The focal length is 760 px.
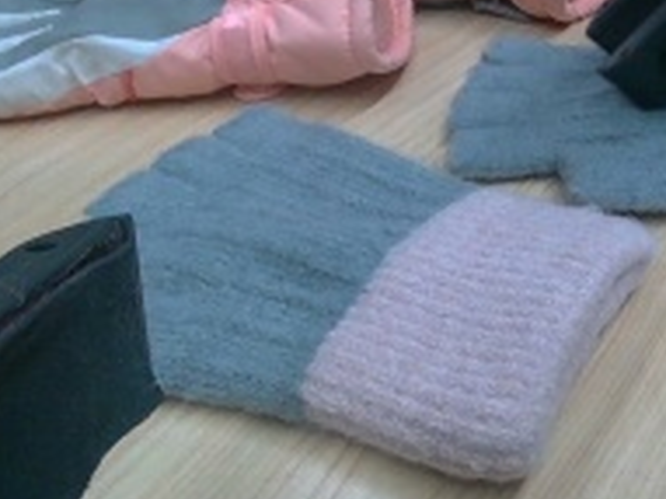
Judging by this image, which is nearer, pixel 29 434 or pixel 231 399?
pixel 29 434

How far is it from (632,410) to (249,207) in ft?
0.39

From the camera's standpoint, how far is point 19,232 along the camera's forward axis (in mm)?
254

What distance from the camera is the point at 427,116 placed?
0.27 metres

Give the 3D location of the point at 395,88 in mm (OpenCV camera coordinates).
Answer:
(25, -62, 292)

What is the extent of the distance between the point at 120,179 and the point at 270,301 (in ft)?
0.34

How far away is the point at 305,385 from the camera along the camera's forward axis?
0.539ft

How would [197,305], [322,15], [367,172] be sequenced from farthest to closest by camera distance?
1. [322,15]
2. [367,172]
3. [197,305]

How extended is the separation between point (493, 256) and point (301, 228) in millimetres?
58

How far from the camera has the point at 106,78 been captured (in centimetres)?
30.0

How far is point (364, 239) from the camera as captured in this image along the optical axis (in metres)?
0.20

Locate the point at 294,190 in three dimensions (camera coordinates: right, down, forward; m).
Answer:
(-0.010, -0.018, 0.226)

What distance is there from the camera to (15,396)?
7.7 cm

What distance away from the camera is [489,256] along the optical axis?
17.4 centimetres

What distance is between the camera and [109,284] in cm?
9.2

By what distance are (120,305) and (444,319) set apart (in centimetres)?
8.4

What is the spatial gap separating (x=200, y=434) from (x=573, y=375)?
0.08 m

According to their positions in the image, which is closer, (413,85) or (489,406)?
(489,406)

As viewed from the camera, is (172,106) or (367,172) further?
(172,106)

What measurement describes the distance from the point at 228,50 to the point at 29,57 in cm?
7.9

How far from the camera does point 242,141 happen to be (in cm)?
25.3

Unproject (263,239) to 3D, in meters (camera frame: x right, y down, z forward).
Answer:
(-0.018, -0.003, 0.208)

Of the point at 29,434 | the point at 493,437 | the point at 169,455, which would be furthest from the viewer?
the point at 169,455
